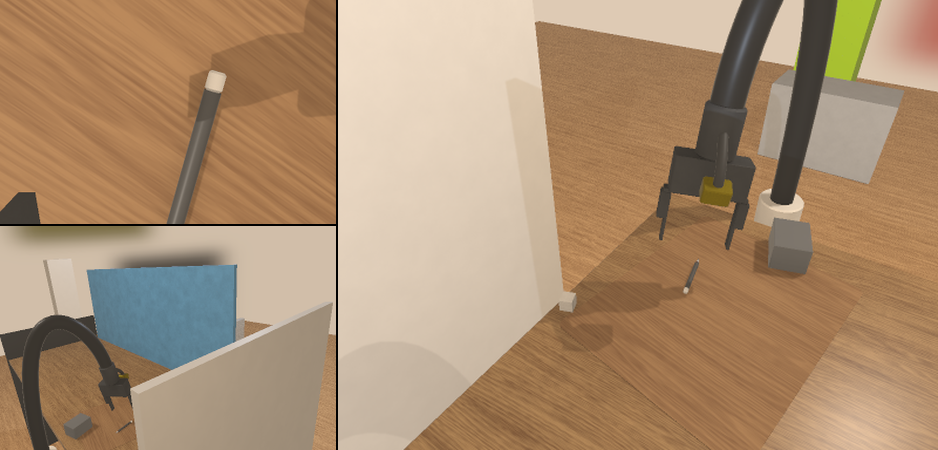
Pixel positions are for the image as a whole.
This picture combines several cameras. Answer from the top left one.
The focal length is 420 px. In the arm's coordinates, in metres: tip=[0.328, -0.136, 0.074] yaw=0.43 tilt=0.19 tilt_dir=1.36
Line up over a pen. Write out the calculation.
Pen: at (193, 158)
Going straight down, the gripper lands at: (203, 150)
Error right in the picture ~ -0.004 m
Error up in the picture ~ -0.002 m
Picture right, in the arm's axes = (cos(yaw), sin(yaw)) = (cos(0.43), sin(0.43)) = (0.909, 0.417)
Picture up, in the arm's axes = (-sin(yaw), cos(yaw)) = (-0.417, 0.909)
Move = error right * picture right + error up * picture up = -0.004 * (0.909, 0.417) + (-0.002) * (-0.417, 0.909) = (-0.003, -0.003) m
Target = tip + move = (0.328, -0.136) + (-0.003, -0.003) = (0.325, -0.139) m
Distance to move = sqrt((-0.003)**2 + (-0.003)**2) = 0.004 m
Lined up before moving (within 0.02 m)? 0.004 < 0.02, so yes
